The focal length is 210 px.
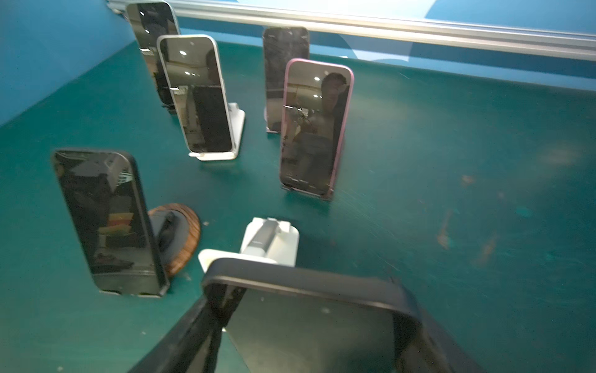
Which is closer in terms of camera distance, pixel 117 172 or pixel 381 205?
pixel 117 172

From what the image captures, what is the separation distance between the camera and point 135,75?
0.497 meters

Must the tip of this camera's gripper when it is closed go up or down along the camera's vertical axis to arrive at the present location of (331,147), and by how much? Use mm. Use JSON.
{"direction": "up", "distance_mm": 77}

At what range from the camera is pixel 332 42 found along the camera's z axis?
503 millimetres

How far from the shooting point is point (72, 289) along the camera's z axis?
0.238m

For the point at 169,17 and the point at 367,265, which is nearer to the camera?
the point at 367,265

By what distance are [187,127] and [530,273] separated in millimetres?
461

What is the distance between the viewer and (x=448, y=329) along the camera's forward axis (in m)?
0.207

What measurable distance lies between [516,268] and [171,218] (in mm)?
414

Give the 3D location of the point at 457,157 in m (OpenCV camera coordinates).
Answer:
(0.247, -0.019, 0.328)

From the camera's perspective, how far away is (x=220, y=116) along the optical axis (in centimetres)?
30.4

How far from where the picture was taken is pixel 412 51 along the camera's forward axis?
455 millimetres

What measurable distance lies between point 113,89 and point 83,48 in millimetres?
166

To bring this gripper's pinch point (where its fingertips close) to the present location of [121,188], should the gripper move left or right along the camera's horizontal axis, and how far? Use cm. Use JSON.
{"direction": "left", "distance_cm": 15.5}

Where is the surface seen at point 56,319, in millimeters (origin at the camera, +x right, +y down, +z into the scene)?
(-257, 147, 221)

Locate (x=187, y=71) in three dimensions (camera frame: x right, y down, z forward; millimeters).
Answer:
(-147, -122, 273)

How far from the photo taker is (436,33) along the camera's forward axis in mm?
398

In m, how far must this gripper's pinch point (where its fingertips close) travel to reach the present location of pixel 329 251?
0.168

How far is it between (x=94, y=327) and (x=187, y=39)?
0.315 metres

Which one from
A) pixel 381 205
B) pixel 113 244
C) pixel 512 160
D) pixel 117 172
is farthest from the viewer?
pixel 512 160

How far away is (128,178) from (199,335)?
0.534 ft

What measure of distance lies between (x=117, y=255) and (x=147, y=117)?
0.290m

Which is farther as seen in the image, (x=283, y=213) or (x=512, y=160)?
(x=512, y=160)

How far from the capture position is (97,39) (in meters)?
0.537

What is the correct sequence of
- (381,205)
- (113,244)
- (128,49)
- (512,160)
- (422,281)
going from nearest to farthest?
(113,244) → (422,281) → (381,205) → (512,160) → (128,49)

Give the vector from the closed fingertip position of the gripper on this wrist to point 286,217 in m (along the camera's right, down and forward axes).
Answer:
(-0.016, 0.007, 0.186)

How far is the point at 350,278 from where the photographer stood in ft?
0.218
